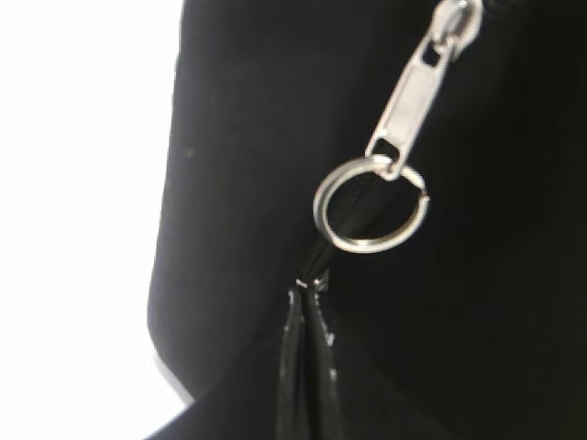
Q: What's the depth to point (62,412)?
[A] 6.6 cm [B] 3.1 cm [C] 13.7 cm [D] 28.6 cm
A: [C]
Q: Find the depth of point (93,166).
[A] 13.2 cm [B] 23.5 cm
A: [B]
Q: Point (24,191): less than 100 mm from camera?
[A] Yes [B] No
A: [B]
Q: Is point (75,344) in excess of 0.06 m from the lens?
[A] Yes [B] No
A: [A]
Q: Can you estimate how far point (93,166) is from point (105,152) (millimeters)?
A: 13 mm
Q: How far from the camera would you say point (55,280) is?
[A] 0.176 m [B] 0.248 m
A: [A]
